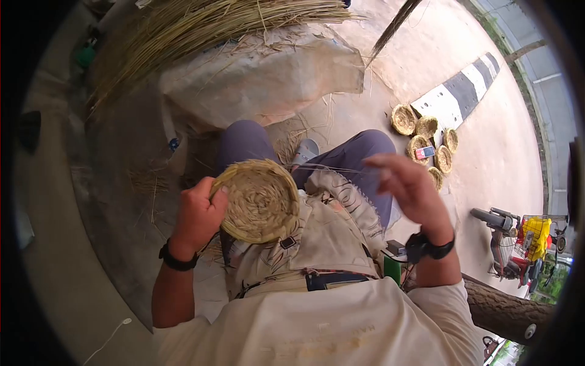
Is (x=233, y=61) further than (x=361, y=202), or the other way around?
(x=361, y=202)

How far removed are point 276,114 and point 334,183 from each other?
273mm

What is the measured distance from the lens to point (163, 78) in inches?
12.83

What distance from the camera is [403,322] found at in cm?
18.0

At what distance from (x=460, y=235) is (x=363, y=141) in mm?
1325

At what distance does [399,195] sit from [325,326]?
0.684 ft

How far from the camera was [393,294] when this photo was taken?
0.241 metres

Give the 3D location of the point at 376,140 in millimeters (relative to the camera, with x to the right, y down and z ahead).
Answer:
(211, -114, 453)

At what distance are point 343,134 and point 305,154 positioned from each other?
0.827 ft

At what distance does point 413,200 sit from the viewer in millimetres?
223

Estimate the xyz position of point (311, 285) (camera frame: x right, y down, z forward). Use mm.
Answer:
(24, 162, 267)

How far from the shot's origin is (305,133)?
34.85 inches

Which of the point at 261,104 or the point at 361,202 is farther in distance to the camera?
the point at 261,104

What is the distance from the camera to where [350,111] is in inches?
35.86

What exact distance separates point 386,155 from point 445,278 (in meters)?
0.295

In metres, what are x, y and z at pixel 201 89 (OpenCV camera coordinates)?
(-0.218, -0.216, 0.347)

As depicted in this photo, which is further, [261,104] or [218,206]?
[261,104]

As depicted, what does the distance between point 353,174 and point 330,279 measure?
27.9cm

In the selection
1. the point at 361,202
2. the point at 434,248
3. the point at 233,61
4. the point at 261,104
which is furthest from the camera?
the point at 261,104

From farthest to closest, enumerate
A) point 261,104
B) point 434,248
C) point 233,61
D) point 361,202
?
1. point 261,104
2. point 361,202
3. point 233,61
4. point 434,248

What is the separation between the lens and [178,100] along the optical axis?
35.7cm

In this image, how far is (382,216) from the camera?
45.5 centimetres

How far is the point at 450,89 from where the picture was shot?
0.951 meters
